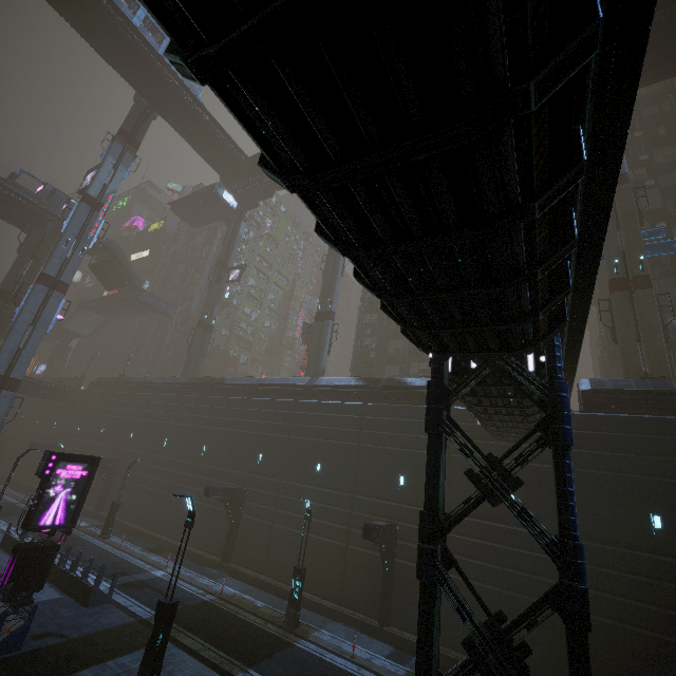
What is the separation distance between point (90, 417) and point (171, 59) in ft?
161

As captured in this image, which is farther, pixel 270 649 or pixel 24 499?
pixel 24 499

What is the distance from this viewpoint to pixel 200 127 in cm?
3888

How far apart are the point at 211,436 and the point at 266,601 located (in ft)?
48.1

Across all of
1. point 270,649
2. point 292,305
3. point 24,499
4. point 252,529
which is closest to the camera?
point 270,649

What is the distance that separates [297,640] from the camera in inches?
593

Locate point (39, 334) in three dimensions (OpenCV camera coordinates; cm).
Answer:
(-2548, -32, 2886)

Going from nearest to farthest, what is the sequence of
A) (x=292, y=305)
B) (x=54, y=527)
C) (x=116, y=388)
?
(x=54, y=527) → (x=116, y=388) → (x=292, y=305)

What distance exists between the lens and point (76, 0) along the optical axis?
29.2 m

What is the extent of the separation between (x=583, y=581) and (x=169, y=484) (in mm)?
32338

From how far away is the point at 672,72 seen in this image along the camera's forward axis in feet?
82.4

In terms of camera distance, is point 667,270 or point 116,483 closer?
point 667,270

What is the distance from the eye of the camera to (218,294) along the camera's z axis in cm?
4566

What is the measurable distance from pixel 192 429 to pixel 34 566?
1701cm

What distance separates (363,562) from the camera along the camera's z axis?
65.3 ft

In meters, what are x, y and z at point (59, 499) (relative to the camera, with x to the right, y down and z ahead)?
(-12.85, 7.44, 15.61)

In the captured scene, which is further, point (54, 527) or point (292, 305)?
point (292, 305)

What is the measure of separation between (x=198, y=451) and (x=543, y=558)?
26518 millimetres

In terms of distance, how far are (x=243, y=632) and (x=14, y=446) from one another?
53703 millimetres

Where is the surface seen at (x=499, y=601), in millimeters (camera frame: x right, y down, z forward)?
(7766, 12706, 16297)

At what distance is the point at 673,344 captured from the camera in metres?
24.5

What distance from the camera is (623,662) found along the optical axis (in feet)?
45.4

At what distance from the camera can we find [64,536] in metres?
15.8
